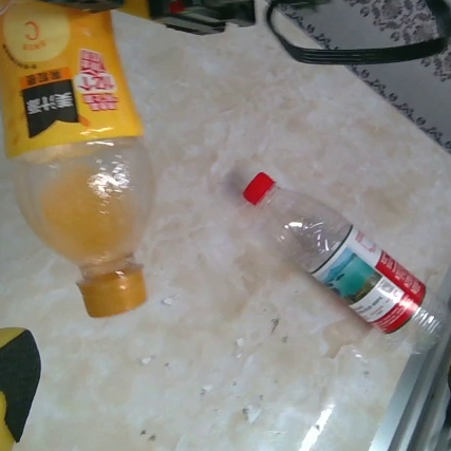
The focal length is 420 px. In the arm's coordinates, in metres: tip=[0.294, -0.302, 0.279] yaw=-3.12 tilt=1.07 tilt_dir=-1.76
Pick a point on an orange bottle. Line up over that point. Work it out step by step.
Orange bottle: pixel (69, 134)
Where the gripper would land: (116, 430)
Gap right in the image: about -0.056 m
Gap up in the image: about 0.091 m
Image right, in the arm's axes = (cos(yaw), sin(yaw)) = (cos(-3.12), sin(-3.12)) = (-1.000, -0.022)
Image up, in the arm's axes = (-sin(yaw), cos(yaw)) = (0.022, -1.000)
Move = gap right * image right + gap up * image up = -0.056 * (-1.000, -0.022) + 0.091 * (0.022, -1.000) = (0.058, -0.090) m
Target = tip + move = (0.294, -0.302) + (0.058, -0.090) = (0.352, -0.392) m
Distance to move = sqrt(0.058^2 + (-0.090)^2) = 0.107 m
Lined up before the move (within 0.02 m)? 0.107 >= 0.02, so no
